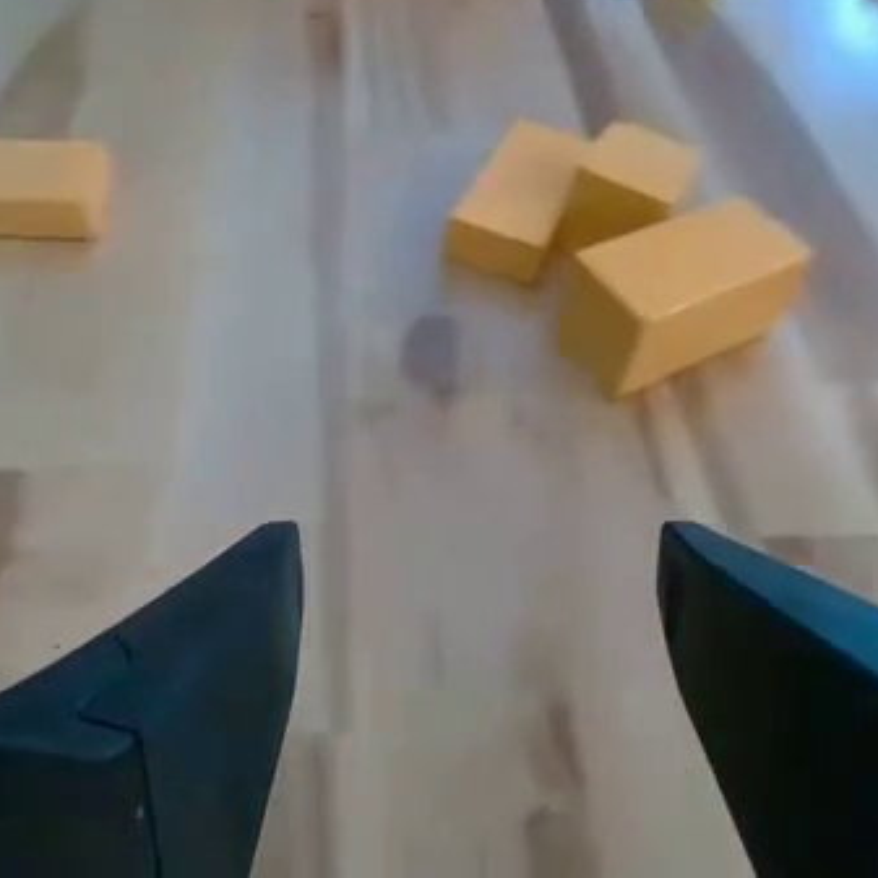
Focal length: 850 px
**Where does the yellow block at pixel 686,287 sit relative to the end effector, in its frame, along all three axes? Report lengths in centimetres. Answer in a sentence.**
The move that takes the tool tip to the yellow block at pixel 686,287, in its own frame, is 5.8 cm to the right, 1.0 cm up and 11.5 cm forward.

